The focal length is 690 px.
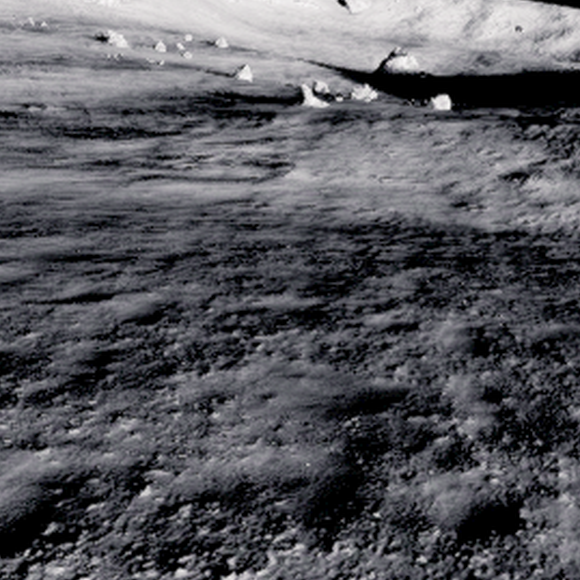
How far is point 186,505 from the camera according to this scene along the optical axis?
17.3 feet

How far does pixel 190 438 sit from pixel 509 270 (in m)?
8.70

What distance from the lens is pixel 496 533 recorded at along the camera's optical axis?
210 inches

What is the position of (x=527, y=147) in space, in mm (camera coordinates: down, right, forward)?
(-5608, 9198, 25925)

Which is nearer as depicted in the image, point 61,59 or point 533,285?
point 533,285

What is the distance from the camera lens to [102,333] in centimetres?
819

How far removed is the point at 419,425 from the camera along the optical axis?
6818 mm

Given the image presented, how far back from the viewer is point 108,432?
241 inches

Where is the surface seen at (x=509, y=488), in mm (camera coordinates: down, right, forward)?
(1542, 1789, 5922)

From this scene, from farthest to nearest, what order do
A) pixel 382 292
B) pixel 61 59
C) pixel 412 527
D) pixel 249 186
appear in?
pixel 61 59 → pixel 249 186 → pixel 382 292 → pixel 412 527

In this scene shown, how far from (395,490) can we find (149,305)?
15.1 feet

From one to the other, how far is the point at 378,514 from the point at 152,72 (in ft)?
151

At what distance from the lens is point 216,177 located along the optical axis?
20.1m

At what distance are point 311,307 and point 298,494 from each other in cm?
451

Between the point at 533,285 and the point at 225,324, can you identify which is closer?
the point at 225,324

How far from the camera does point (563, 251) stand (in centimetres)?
1555

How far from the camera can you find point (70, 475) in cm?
547

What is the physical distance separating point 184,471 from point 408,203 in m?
14.6

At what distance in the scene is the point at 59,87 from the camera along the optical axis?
1420 inches

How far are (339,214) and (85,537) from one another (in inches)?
508

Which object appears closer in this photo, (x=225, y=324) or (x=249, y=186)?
(x=225, y=324)

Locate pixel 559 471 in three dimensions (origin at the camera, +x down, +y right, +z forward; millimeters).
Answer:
(1493, 2327, 6251)

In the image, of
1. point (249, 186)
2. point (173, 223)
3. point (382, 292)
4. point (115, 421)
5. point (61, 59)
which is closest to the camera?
point (115, 421)
